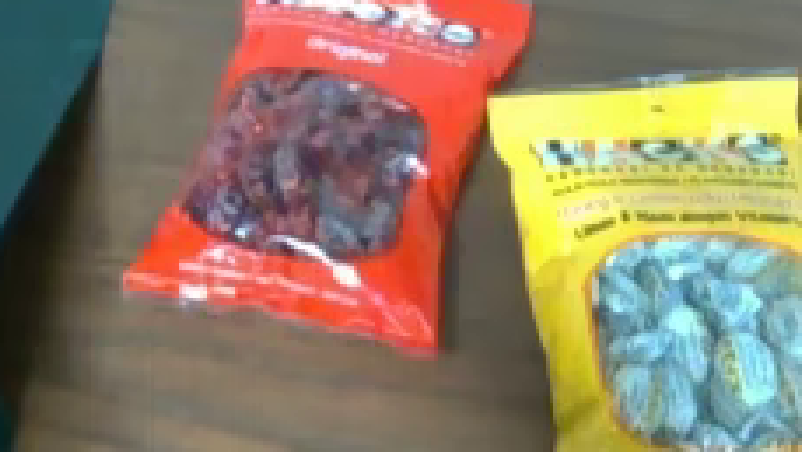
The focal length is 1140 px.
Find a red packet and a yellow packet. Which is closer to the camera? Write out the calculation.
Red packet: pixel (306, 222), depth ≈ 39.3 cm
Yellow packet: pixel (709, 408), depth ≈ 35.3 cm
Compare the depths: 35.3 < 39.3
Closer to the camera: yellow packet
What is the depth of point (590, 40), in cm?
45.6
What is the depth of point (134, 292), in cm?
41.9
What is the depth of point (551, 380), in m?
0.381
